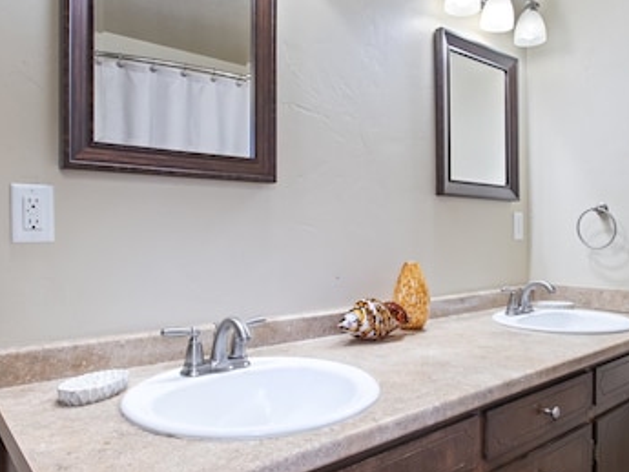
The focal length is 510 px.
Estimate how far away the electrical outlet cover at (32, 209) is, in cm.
99.5
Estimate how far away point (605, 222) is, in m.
1.953
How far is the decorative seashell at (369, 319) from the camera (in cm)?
135.4
